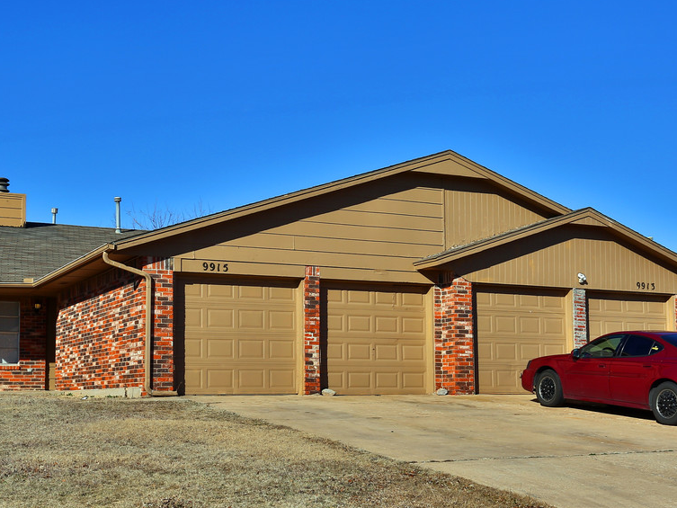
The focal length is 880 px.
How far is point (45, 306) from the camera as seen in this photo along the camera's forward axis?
21.7 metres

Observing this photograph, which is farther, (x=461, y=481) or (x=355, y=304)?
(x=355, y=304)

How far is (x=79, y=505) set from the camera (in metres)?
6.62

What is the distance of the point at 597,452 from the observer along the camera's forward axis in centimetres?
992

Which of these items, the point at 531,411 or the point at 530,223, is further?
the point at 530,223

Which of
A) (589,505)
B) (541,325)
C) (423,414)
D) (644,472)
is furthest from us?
(541,325)

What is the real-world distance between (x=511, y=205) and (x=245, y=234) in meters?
6.61

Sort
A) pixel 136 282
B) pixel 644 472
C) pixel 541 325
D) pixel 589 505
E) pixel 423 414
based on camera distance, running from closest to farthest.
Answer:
pixel 589 505 < pixel 644 472 < pixel 423 414 < pixel 136 282 < pixel 541 325

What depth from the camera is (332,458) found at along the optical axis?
8.82 meters

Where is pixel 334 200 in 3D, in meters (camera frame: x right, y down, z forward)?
(-0.09, -1.09, 17.73)

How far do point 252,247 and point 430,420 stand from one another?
18.8 ft

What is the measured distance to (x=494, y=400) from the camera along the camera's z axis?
16183 mm

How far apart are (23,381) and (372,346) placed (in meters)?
9.10

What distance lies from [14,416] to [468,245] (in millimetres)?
10161

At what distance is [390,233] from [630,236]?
5.53 m

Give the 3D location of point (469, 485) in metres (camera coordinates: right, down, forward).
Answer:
(1.17, 2.06, 7.80)

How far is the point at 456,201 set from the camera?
19.2m

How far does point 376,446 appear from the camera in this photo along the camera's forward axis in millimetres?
9846

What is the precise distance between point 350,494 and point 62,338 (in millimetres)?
14940

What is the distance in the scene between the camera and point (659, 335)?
520 inches

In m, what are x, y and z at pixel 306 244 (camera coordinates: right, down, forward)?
(-0.64, -0.19, 17.30)

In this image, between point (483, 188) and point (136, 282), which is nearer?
point (136, 282)

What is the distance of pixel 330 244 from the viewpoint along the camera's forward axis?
17560mm
